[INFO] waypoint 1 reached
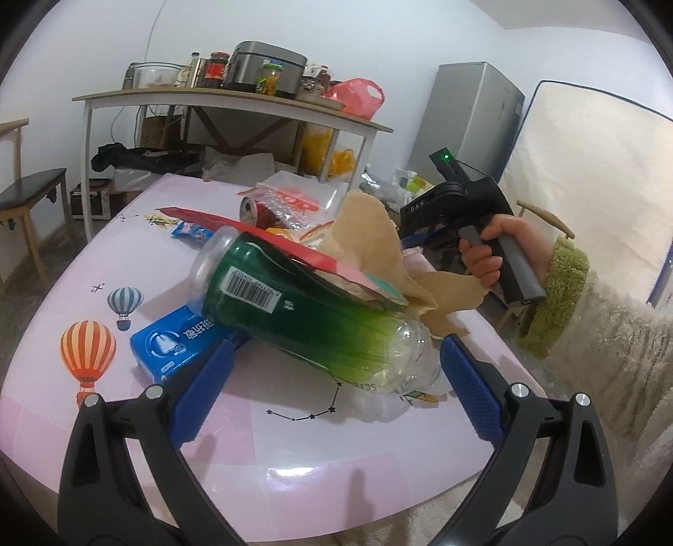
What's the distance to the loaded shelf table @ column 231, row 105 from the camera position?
Around 0.647 m.
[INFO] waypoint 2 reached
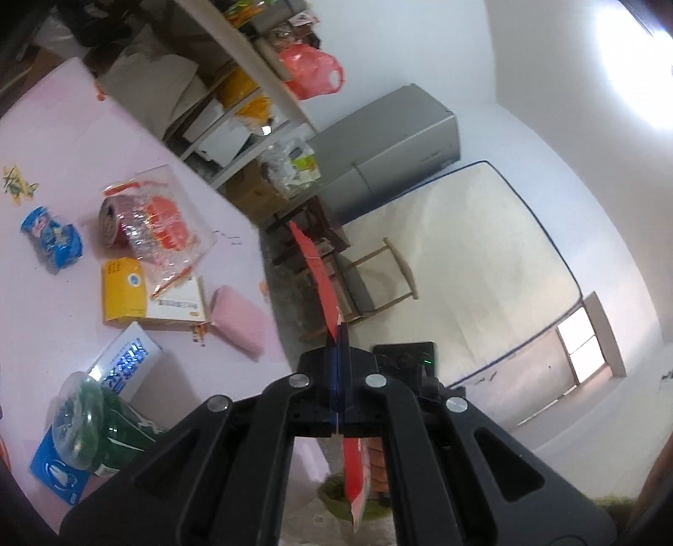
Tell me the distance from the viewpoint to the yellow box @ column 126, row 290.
Around 0.202 m.
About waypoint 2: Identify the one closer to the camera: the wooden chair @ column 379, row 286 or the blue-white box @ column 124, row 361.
The blue-white box.
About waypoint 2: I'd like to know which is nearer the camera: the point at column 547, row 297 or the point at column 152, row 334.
The point at column 152, row 334.
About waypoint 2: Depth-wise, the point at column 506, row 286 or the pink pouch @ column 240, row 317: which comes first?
The pink pouch @ column 240, row 317.
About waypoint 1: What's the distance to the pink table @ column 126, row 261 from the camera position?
Around 0.239 m.
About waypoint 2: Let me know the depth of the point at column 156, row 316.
Around 0.226 m.
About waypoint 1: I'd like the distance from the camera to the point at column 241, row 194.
Around 0.362 m.
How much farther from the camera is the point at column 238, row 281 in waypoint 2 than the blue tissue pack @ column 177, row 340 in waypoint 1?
0.299 m.
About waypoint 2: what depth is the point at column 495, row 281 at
Around 1.565 m.
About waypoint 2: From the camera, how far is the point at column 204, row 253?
Around 0.325 m.
